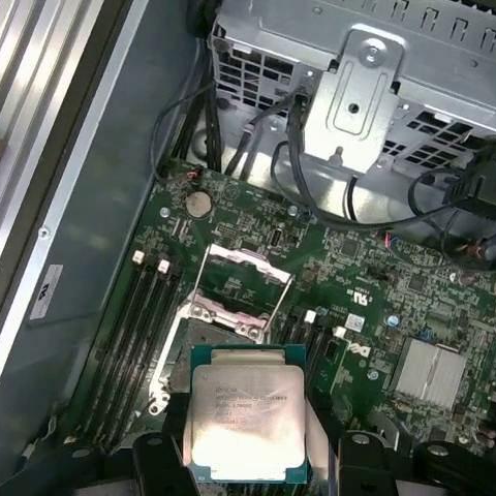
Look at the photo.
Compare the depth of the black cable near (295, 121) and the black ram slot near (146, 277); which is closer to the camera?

black cable

